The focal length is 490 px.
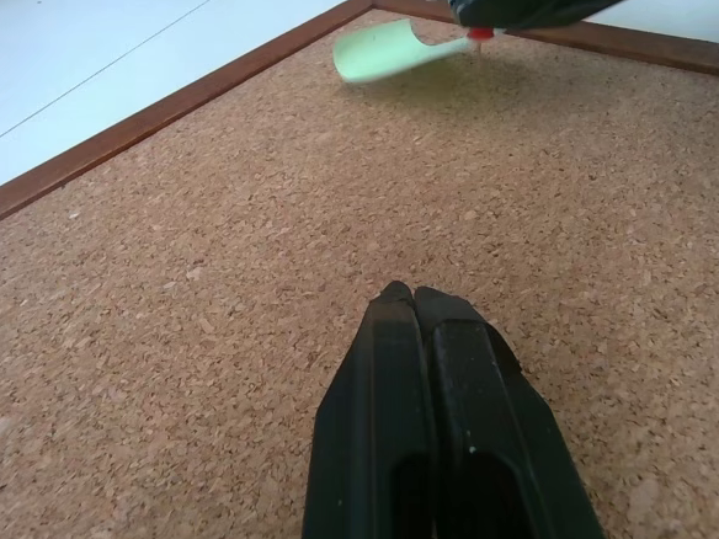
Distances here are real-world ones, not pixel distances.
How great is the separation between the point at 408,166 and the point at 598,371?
0.080 metres

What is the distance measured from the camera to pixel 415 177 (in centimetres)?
14.3

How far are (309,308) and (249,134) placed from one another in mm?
86

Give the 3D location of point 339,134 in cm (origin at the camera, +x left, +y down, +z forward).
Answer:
(0.7, -4.6, 16.5)

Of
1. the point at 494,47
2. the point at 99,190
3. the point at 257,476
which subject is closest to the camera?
the point at 257,476

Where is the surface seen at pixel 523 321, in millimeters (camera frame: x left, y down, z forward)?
(-36, 11, 104)

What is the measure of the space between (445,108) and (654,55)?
77 millimetres

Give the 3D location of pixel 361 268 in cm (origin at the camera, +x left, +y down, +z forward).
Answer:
(0.0, 0.0, 12.2)

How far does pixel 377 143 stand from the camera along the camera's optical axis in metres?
0.158

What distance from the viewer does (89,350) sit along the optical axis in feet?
0.389

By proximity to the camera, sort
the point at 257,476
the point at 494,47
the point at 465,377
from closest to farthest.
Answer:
the point at 465,377 < the point at 257,476 < the point at 494,47

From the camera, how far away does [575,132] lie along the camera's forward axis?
0.146 m

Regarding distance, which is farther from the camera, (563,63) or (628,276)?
(563,63)

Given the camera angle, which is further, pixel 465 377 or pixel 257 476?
pixel 257 476

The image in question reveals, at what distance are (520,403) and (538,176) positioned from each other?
86 millimetres

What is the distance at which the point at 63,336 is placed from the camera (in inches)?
4.83

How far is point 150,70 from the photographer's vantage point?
262mm

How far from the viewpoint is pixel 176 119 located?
191mm

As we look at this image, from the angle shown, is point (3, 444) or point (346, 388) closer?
point (346, 388)

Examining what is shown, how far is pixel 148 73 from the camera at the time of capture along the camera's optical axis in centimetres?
26.0

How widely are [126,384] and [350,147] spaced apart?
3.77 inches

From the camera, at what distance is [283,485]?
3.52 inches

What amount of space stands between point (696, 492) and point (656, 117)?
0.113 metres
